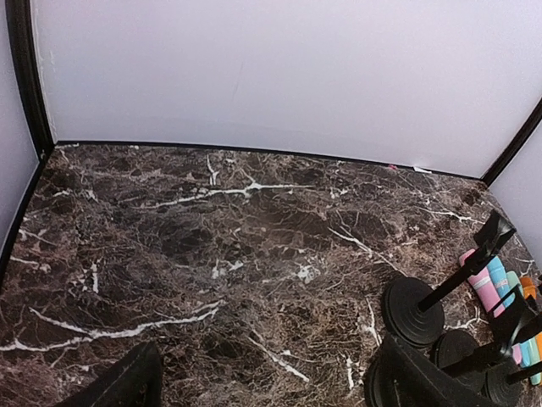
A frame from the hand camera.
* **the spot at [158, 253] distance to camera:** 13.5 inches
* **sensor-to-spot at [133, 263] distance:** 12.7 inches
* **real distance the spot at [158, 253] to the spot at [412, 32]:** 21.1 inches
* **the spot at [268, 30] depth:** 15.0 inches
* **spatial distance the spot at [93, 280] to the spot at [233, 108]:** 13.6 inches
